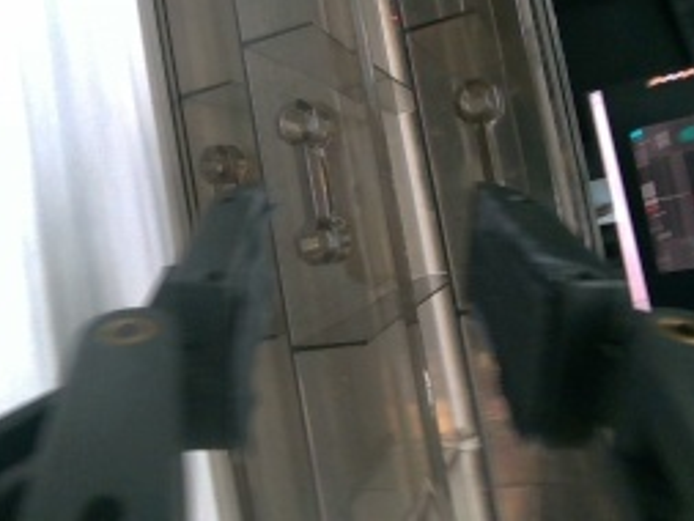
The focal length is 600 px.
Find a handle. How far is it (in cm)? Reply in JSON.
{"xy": [308, 130], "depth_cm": 13.7}
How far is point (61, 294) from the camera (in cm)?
12.7
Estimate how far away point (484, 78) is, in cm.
14.1
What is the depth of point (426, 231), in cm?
13.6
